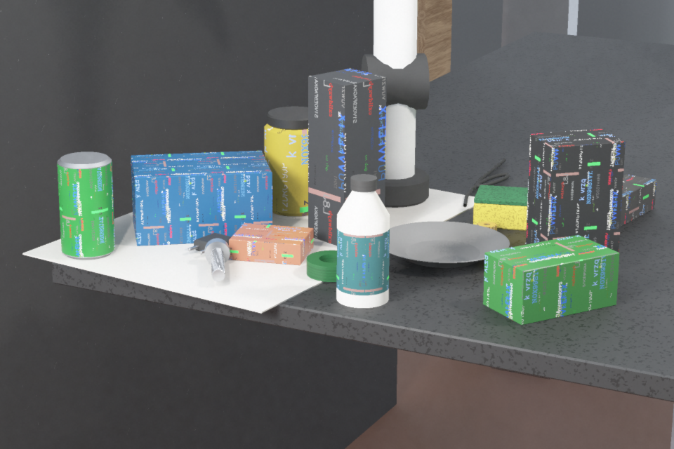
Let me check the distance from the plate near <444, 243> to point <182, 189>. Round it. 1 foot or so.
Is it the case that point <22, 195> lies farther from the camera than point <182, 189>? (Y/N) Y
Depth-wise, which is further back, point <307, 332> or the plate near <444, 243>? Point <307, 332>, by depth.
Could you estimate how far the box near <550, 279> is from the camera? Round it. Estimated at 6 feet.
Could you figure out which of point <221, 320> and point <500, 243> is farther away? The farther one is point <221, 320>.
